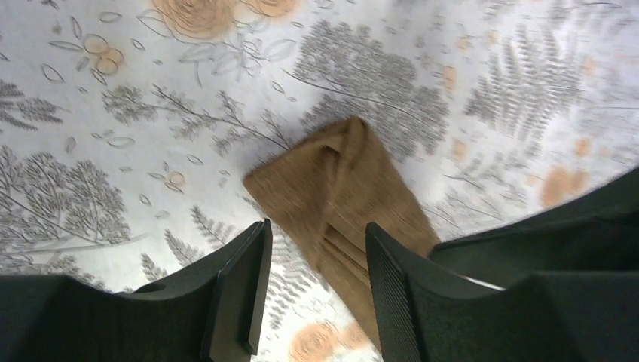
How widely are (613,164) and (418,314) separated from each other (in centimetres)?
45.3

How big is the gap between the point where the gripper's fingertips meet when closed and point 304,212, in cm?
5.0

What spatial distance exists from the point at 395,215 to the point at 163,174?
0.474 feet

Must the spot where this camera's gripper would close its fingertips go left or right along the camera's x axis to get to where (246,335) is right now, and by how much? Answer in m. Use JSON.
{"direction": "left", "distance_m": 0.021}

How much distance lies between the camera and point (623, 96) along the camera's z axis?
35.2cm

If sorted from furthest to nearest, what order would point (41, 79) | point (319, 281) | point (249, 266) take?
point (319, 281)
point (41, 79)
point (249, 266)

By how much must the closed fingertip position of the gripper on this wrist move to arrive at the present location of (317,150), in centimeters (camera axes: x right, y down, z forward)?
(0.0, -3.9, 4.6)

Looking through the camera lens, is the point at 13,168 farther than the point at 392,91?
No

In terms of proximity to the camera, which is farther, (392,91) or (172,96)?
(392,91)

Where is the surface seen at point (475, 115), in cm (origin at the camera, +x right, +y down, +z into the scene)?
(12.6, -5.6, 26.2)

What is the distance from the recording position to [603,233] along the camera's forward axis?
0.451 ft

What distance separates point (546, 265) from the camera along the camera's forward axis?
155 millimetres

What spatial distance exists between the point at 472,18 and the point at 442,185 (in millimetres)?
127

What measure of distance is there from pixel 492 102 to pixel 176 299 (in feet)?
0.934

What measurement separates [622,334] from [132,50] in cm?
18.9

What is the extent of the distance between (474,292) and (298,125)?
15.2cm

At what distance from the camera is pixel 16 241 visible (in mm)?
152

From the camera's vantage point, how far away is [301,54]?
19.0 cm

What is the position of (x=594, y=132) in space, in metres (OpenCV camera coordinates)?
(0.293, -0.056, 0.344)

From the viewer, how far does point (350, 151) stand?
19.6 centimetres

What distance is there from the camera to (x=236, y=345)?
0.291 feet

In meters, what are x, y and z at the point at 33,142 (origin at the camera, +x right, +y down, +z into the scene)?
(-0.131, -0.019, 0.146)

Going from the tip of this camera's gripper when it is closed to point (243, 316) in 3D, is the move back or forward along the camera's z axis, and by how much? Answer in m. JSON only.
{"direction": "back", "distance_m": 0.054}

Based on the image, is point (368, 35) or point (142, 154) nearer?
point (142, 154)

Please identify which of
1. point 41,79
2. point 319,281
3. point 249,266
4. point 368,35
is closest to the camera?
point 249,266

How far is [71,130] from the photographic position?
0.151 meters

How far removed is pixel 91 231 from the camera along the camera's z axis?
164 mm
